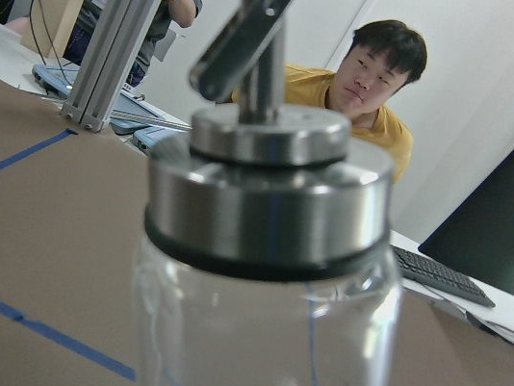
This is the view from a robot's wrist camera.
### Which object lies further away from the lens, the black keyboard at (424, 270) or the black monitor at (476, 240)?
The black keyboard, by depth.

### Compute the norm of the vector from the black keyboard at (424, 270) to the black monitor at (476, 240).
14.0 inches or so.

